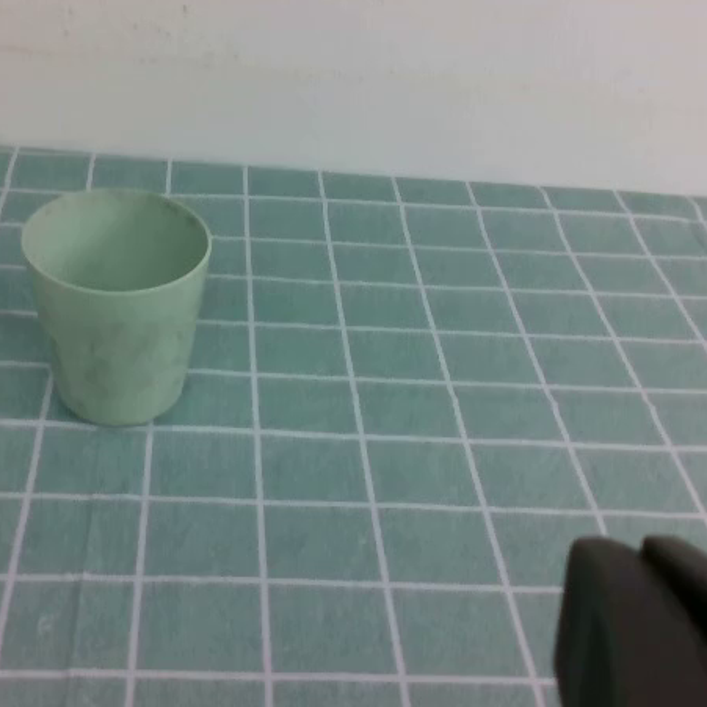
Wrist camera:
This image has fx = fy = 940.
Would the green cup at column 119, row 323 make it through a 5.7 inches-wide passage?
Yep.
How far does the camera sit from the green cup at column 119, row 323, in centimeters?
37.8
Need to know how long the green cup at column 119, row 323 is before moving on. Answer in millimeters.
107
